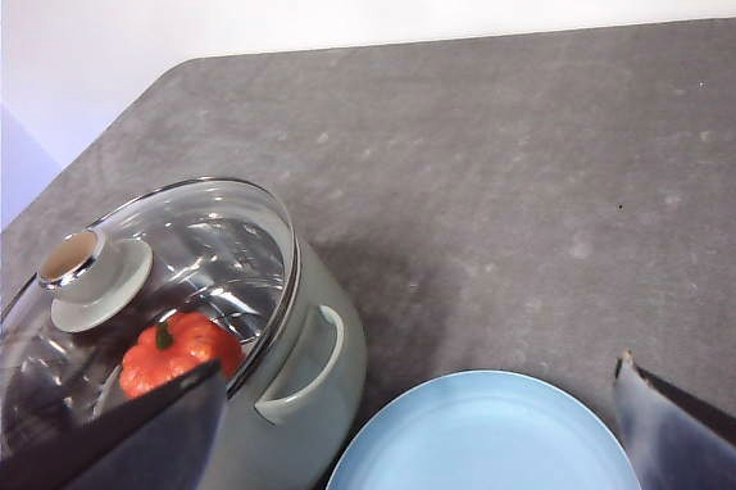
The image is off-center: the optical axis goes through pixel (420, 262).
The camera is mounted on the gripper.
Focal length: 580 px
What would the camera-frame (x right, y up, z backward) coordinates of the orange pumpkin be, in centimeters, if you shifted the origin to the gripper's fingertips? [-16.1, -3.2, -25.3]
